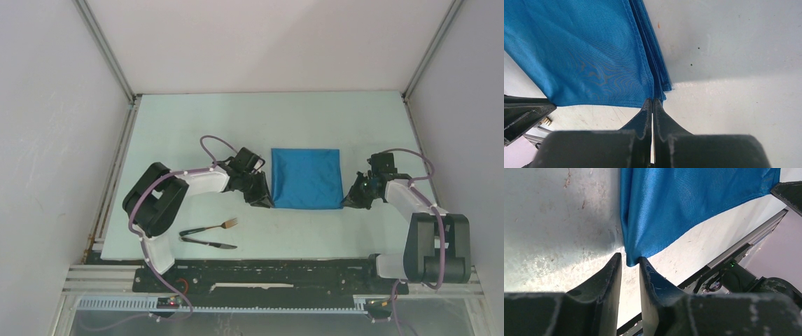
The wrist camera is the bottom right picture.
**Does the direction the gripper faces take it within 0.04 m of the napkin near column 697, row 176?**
no

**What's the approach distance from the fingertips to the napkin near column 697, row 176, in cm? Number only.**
6.3

